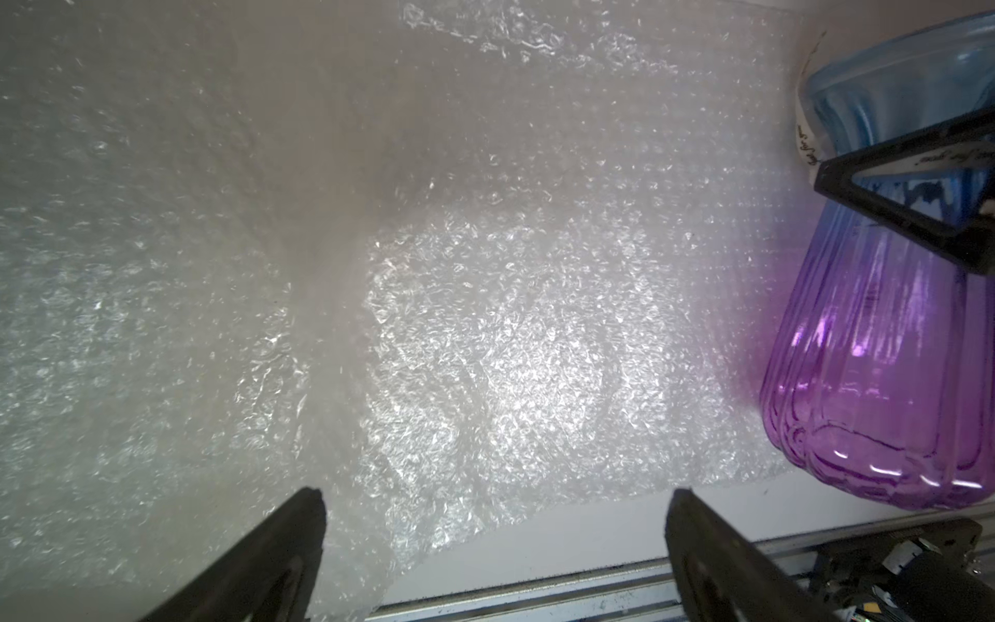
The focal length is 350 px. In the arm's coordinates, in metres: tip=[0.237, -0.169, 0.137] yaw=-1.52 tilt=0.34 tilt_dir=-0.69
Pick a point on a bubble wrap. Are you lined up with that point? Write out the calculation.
Bubble wrap: at (483, 323)
Where the gripper would land: (449, 353)
Error right in the image ≈ 0.021 m
Error up in the image ≈ 0.016 m
Image right, in the arm's axes = (cos(yaw), sin(yaw)) = (cos(-1.52), sin(-1.52)) = (0.051, -0.999)
Image up, in the arm's axes = (-sin(yaw), cos(yaw)) = (0.999, 0.051)
Move = error right × image right + error up × image up = 0.021 × (0.051, -0.999) + 0.016 × (0.999, 0.051) = (0.017, -0.020) m
Target = tip + move = (0.237, -0.169) + (0.017, -0.020) = (0.254, -0.189) m
Length of the move = √(0.017² + (-0.020)²) = 0.026 m
Lined up (within 0.02 m)? 0.026 ≥ 0.02, so no
